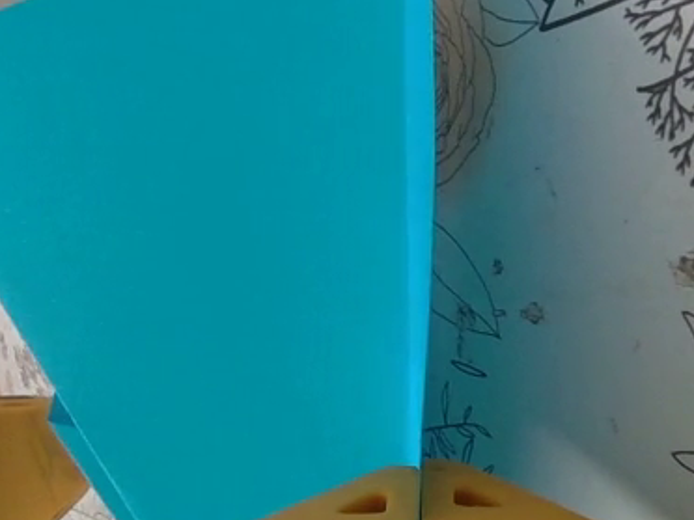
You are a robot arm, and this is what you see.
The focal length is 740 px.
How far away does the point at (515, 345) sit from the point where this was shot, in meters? 0.109
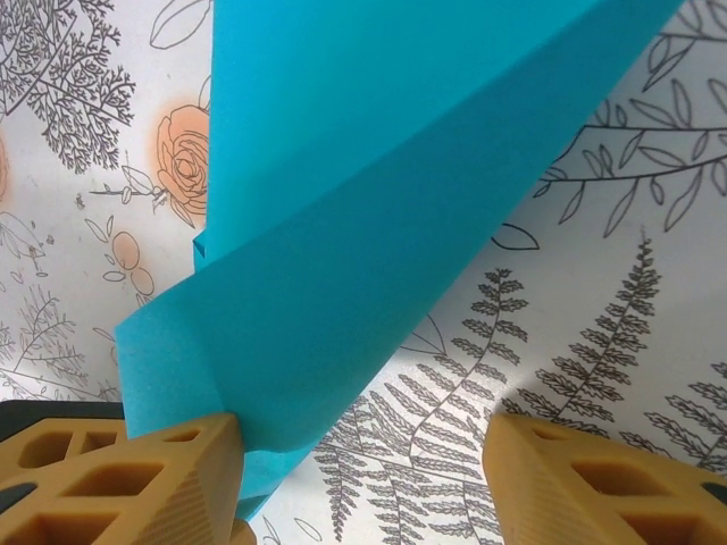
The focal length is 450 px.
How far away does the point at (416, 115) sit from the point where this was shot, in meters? 0.076
